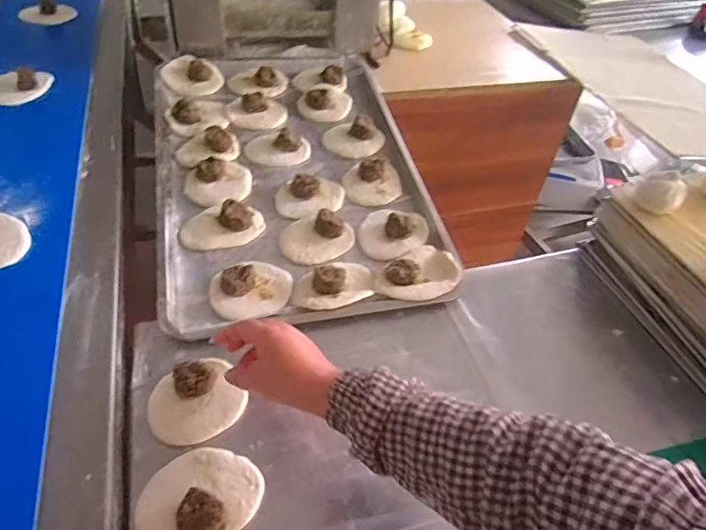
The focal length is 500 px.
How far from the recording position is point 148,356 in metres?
0.57

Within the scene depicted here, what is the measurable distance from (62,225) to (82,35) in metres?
0.64

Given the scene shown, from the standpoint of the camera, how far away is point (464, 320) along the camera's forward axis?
2.108 feet

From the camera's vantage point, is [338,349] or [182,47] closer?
[338,349]

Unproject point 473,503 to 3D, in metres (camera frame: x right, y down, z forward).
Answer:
(0.079, 0.156, 0.328)

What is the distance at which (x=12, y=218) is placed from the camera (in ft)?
2.03

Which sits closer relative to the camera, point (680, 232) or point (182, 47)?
point (680, 232)

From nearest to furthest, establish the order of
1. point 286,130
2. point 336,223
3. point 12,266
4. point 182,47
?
point 12,266, point 336,223, point 286,130, point 182,47

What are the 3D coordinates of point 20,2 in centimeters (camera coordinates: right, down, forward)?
(-80.1, -63.2, 120.6)

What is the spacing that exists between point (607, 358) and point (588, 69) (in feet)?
2.80

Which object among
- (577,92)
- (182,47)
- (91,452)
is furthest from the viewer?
(577,92)

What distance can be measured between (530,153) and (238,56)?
2.274ft

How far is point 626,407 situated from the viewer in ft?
1.94

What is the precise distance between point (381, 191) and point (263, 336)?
39.4 cm

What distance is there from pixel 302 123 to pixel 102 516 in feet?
2.18

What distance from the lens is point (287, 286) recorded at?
64.8 centimetres

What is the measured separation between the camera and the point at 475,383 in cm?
57.8

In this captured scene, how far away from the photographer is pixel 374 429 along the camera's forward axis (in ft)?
1.24

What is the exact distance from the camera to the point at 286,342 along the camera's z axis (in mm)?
462

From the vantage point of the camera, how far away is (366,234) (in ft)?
2.36

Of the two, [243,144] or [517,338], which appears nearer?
[517,338]

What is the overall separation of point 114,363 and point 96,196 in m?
0.28

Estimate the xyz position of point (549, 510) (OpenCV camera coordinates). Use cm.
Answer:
(11.3, 14.2, 28.9)
